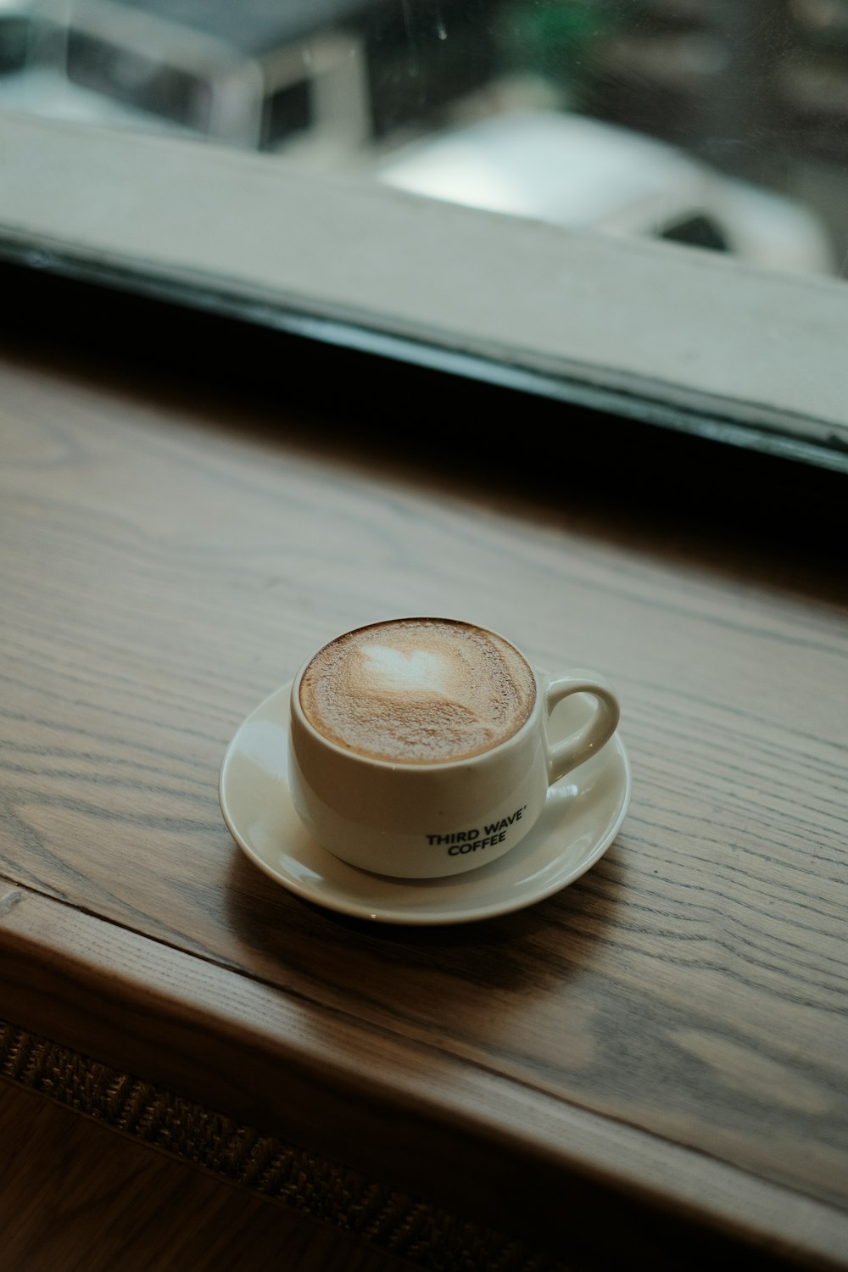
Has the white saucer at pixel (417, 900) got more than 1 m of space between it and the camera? no
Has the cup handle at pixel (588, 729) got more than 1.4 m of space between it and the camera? no
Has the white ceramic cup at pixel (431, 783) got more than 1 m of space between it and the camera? no
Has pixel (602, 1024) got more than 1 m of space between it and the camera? no
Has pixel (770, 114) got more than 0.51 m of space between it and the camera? yes
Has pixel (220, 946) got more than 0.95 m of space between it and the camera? no
